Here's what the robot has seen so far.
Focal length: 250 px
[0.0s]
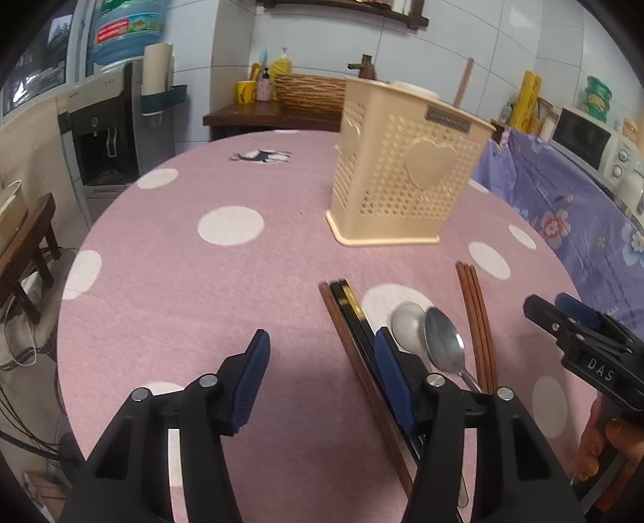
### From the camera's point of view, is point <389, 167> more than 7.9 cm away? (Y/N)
Y

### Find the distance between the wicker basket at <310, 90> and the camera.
roughly 63.1 cm

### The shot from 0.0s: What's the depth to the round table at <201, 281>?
roughly 18.5 cm

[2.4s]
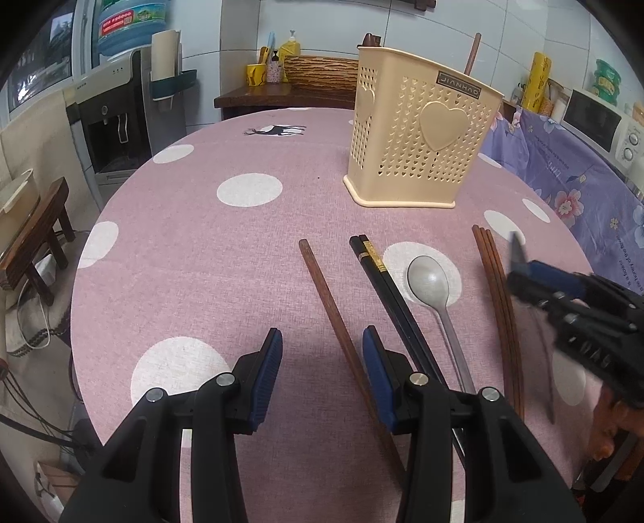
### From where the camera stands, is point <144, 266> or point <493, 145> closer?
point <144, 266>

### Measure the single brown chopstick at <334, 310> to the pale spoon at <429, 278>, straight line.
roughly 7.3 cm

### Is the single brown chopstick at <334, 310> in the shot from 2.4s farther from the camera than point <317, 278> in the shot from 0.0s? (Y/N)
N

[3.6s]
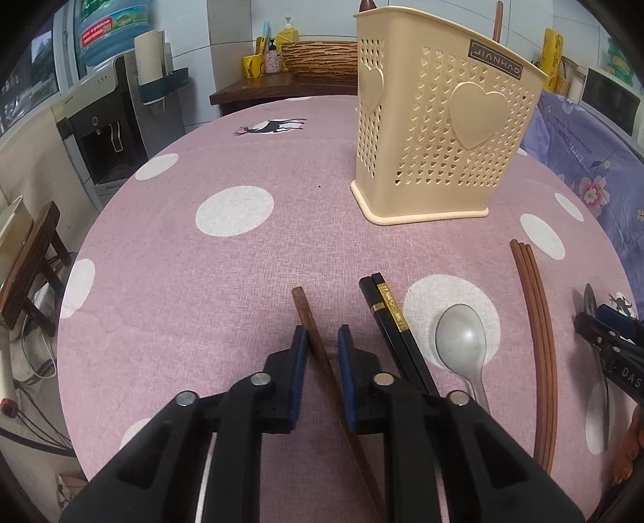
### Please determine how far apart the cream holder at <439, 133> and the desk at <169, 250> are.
roughly 21.3 cm

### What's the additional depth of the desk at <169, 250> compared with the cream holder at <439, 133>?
roughly 4.4 cm

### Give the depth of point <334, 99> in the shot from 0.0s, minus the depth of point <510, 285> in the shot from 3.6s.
49.9 cm

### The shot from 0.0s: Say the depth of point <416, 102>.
roughly 14.3 cm

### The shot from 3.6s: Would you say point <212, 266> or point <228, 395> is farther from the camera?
point <212, 266>

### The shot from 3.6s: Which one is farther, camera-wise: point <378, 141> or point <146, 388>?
point <378, 141>

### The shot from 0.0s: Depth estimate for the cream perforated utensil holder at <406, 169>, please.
roughly 19.0 cm

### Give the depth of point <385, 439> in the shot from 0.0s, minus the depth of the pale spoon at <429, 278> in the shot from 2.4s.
-4.6 cm

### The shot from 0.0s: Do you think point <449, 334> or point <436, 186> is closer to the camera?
point <449, 334>

